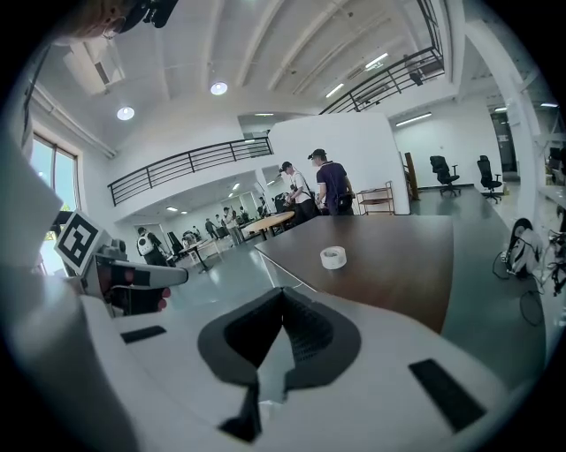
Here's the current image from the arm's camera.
Say the depth of the tape at (333, 258).

About 54 cm from the camera.

Point (170, 176) — depth?

The depth is 352 cm.

I'm trying to tell which is farther from the camera, point (243, 274) or point (238, 252).

Point (238, 252), I'd say.

Need the closer of point (168, 222) and point (251, 284) to the camera.

The closer one is point (251, 284).

Camera distance of point (176, 190)?

Somewhere near 361 cm.

How far away from the viewer does point (240, 103) sit?

Somewhere near 447 cm.

